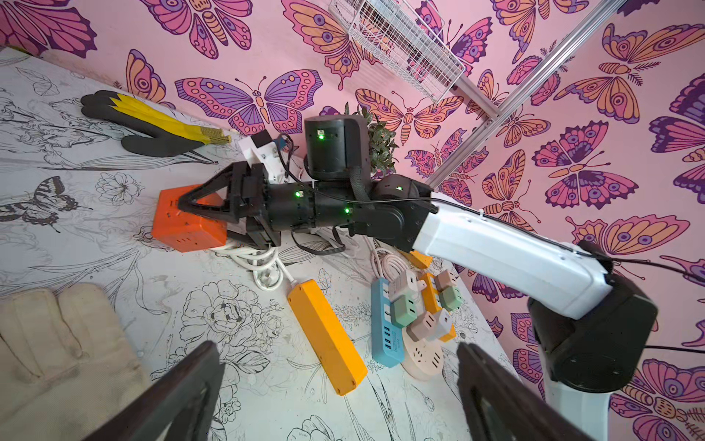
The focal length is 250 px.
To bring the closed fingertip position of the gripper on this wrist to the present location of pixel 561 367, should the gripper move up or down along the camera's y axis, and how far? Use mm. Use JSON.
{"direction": "down", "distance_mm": 94}

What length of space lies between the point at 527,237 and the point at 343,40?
54.4 cm

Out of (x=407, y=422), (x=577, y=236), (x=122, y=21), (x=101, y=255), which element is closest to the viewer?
(x=101, y=255)

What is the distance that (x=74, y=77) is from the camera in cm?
44.1

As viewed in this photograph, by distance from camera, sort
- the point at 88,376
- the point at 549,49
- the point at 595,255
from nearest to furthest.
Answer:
the point at 88,376, the point at 595,255, the point at 549,49

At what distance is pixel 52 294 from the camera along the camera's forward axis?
0.259 m

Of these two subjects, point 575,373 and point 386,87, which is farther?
point 386,87

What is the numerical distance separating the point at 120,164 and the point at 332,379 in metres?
0.450

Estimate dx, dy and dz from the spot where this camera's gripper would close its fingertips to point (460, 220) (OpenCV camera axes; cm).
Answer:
(11.8, -4.6, 14.8)

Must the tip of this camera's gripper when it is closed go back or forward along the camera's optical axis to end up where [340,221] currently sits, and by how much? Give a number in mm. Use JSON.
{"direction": "forward", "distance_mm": 176}

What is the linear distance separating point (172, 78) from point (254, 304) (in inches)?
18.74

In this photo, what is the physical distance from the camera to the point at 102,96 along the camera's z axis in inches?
16.34

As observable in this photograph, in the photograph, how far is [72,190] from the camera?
13.02 inches

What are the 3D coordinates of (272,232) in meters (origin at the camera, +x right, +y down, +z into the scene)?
(-0.080, 0.018, 0.289)

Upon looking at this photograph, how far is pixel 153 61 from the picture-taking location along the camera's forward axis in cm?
48.9

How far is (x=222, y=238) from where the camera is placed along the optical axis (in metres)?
0.298

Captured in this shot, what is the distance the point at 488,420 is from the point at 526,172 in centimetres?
88.7

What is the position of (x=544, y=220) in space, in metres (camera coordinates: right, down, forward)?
(0.582, 0.012, 0.706)

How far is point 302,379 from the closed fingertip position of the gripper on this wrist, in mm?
303

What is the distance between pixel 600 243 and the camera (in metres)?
0.608

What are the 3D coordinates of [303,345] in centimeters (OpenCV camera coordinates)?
(-5.7, 18.4, 37.5)

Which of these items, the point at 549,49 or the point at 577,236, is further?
the point at 549,49

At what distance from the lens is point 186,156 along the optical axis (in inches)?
18.82

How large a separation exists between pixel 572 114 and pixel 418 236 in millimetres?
785

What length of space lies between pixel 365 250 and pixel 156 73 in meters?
0.570

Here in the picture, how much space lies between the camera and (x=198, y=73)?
526mm

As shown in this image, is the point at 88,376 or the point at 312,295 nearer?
the point at 88,376
